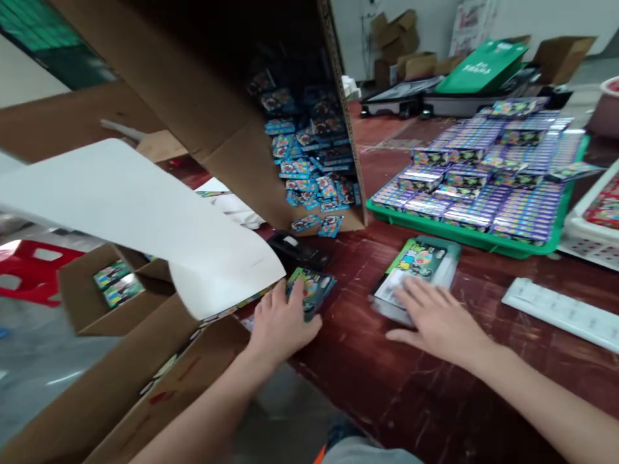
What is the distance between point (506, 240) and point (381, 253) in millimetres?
243

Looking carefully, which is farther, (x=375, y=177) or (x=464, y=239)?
(x=375, y=177)

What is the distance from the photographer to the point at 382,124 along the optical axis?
1020 millimetres

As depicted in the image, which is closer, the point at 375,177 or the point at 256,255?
the point at 256,255

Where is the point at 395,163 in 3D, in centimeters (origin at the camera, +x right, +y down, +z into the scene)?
(31.9, -33.6, 71.3)

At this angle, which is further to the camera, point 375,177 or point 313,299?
point 375,177

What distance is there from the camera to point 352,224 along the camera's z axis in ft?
1.833

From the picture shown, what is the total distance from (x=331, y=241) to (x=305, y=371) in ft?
1.117

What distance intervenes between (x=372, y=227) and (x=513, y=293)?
0.333 meters

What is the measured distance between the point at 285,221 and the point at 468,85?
111.6cm

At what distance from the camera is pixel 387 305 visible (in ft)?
1.194

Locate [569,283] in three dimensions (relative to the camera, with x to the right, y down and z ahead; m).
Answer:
(0.466, 0.125, 0.292)

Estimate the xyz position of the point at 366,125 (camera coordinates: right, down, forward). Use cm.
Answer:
(31.4, -77.8, 108.1)

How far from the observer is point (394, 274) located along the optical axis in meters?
0.395

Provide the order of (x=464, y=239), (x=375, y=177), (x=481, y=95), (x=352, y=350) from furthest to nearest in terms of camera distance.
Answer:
(x=481, y=95)
(x=375, y=177)
(x=464, y=239)
(x=352, y=350)

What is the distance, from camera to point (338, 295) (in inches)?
16.77

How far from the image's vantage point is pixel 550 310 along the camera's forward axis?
10.10 inches

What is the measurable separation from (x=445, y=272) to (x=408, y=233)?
149mm

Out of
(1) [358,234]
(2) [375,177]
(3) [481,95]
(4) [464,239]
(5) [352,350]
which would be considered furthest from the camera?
(3) [481,95]

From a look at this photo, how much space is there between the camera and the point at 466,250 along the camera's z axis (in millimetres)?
389

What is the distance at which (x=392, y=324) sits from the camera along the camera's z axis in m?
0.348

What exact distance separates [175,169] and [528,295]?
1.633m

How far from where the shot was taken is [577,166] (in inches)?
12.69
